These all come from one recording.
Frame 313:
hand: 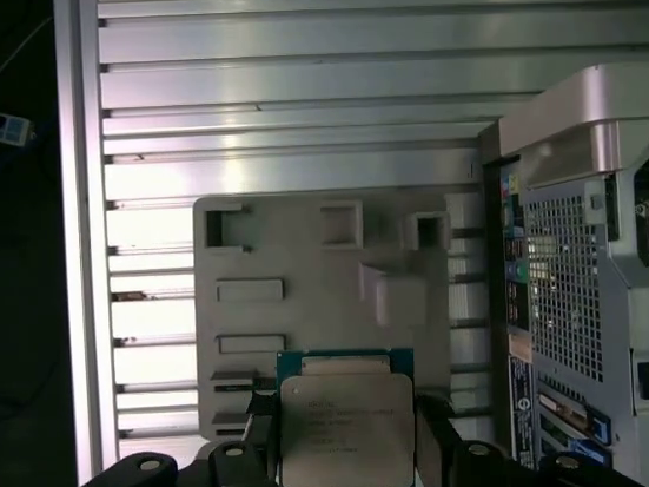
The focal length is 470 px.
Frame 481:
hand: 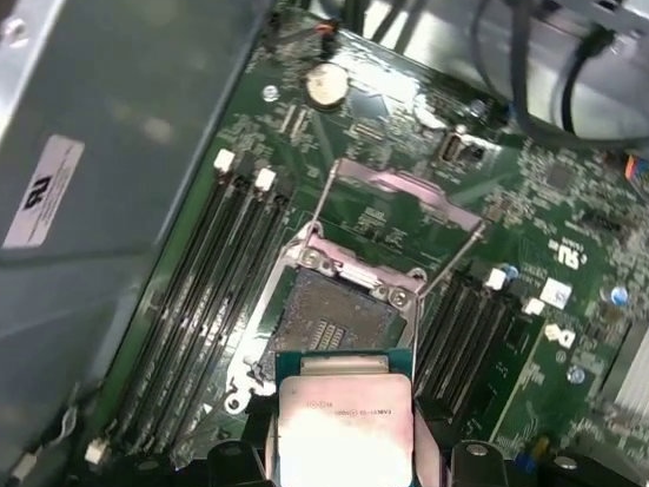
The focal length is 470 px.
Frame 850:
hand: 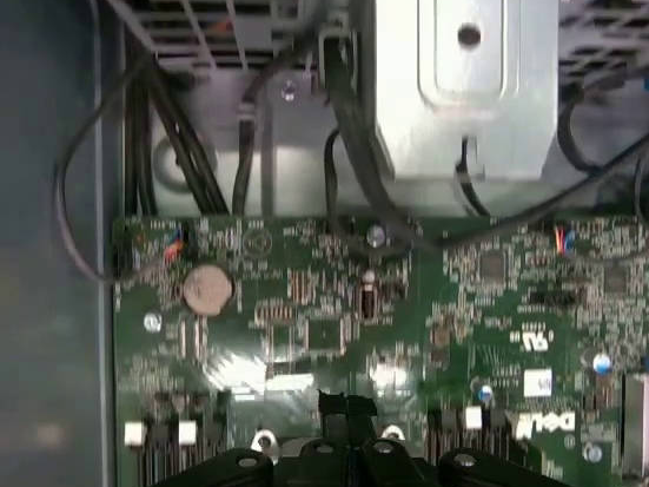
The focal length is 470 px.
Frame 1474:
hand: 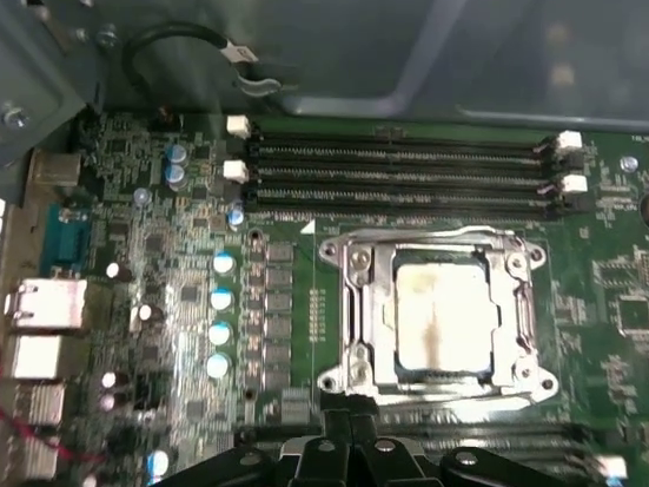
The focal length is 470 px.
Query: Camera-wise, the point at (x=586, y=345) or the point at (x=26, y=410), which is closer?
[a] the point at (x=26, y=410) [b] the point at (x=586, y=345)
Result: a
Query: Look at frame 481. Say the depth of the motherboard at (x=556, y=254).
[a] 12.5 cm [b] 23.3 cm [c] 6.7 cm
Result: b
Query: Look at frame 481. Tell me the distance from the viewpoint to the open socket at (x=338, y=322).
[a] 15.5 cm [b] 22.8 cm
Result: b
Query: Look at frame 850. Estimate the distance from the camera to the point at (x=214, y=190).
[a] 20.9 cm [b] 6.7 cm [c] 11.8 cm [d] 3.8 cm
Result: a
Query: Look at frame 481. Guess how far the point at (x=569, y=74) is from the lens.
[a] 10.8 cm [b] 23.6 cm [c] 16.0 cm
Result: b
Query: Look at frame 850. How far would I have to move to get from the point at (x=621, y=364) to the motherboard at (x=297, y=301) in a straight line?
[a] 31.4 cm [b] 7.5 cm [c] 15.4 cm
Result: c
